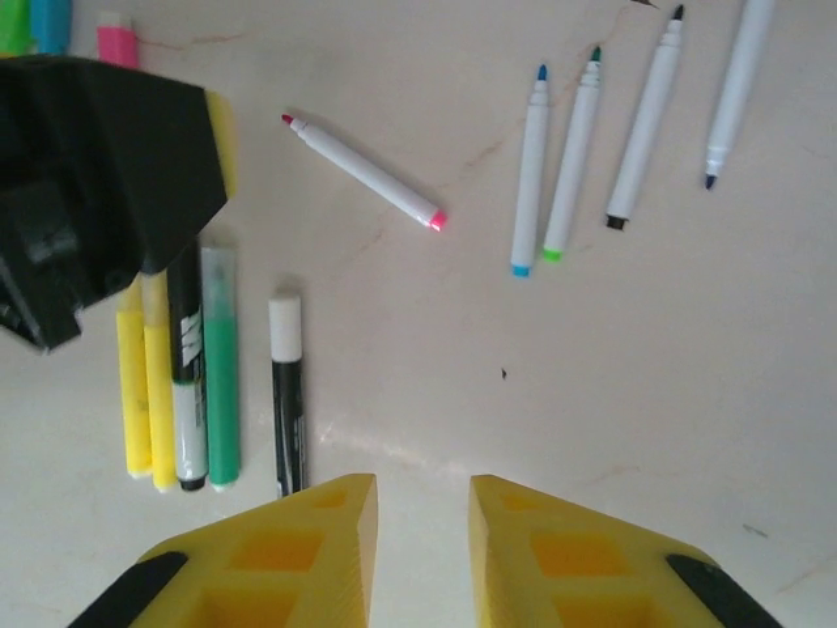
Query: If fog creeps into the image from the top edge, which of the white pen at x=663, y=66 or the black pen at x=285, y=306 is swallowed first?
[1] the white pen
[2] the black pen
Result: 1
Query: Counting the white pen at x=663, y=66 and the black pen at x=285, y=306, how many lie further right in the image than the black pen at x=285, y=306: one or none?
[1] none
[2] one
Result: 2
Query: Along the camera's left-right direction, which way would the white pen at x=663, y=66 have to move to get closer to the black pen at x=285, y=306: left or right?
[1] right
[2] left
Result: 2
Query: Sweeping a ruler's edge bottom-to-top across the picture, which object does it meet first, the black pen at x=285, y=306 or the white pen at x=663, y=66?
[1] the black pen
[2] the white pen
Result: 1
